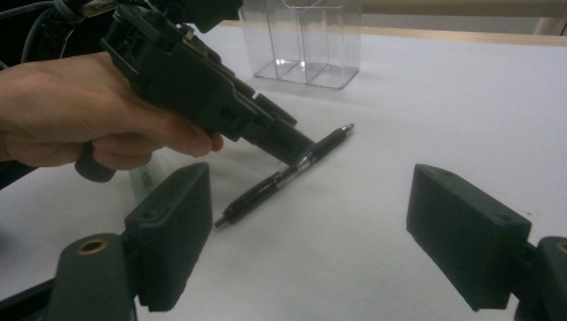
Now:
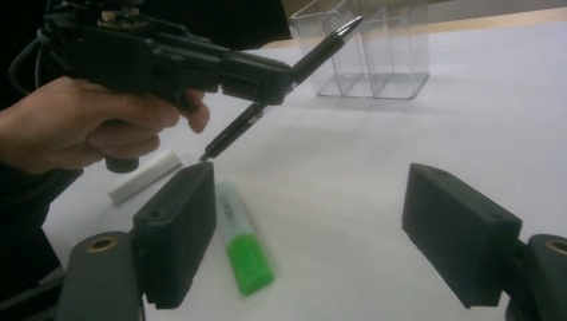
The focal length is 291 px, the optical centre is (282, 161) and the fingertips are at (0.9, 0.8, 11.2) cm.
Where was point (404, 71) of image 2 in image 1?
[337, 64]
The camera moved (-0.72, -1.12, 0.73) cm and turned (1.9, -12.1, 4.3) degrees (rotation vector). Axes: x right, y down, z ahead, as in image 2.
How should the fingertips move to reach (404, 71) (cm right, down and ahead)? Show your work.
Match in image 1: (337, 64)
Lens distortion: small
Corrected for the turn = (337, 64) rotated by (-1.9, 12.1, -4.3) degrees = (396, 63)
Shift in x = 396 - 404 = -8 px, too small to triangulate
Estimated depth: about 28.7 cm
Right of the camera = (x - centre x) * depth / focal length = (404 - 282) * 28.7 / 291 = 12.0 cm
Down from the camera = (y - centre y) * depth / focal length = (71 - 161) * 28.7 / 291 = -8.9 cm
From the fingertips = (right, down, depth) - fingertips = (12.0, -8.9, 28.7) - (0.9, 0.8, 11.2) = (11.1, -9.7, 17.5) cm
Between the fingers? no
